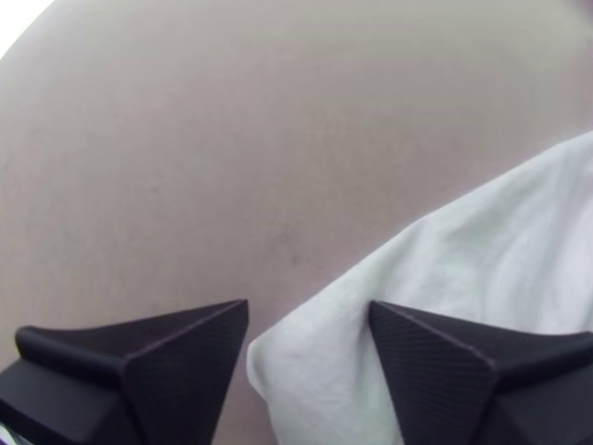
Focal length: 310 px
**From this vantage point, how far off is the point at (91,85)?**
Maybe 13.9 cm.

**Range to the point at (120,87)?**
13.8 cm, roughly.

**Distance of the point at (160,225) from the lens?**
Estimated at 12.8 cm.

